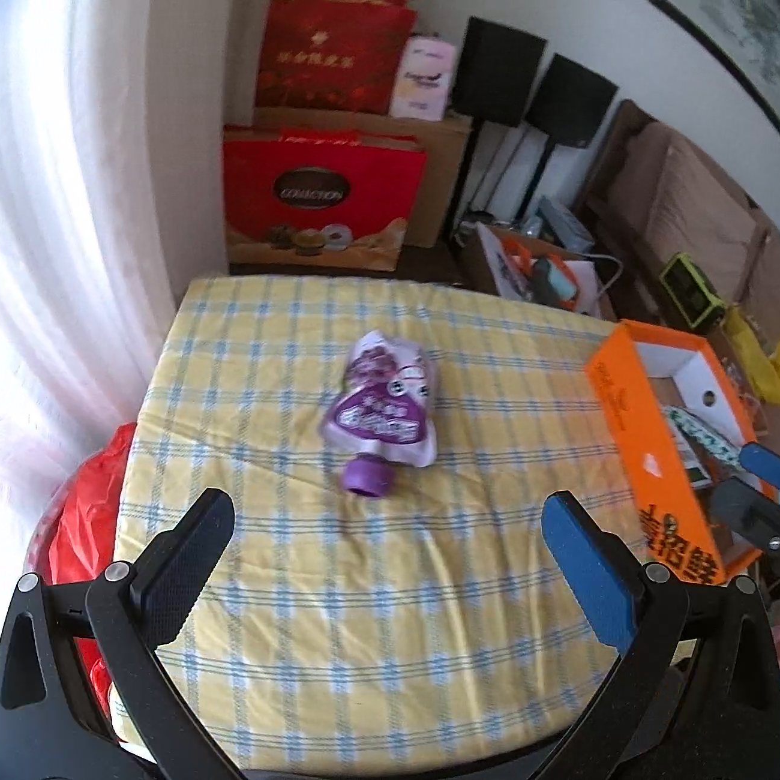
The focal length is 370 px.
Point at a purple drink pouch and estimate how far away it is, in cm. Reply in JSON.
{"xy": [378, 420], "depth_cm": 24.1}
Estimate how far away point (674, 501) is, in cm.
21.1
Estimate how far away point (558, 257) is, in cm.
76.0
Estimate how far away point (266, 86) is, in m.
0.416
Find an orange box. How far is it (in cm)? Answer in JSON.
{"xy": [641, 380], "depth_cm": 25.6}
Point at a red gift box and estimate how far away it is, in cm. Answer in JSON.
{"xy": [305, 196], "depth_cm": 50.4}
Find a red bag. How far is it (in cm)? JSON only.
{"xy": [311, 74], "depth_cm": 41.5}
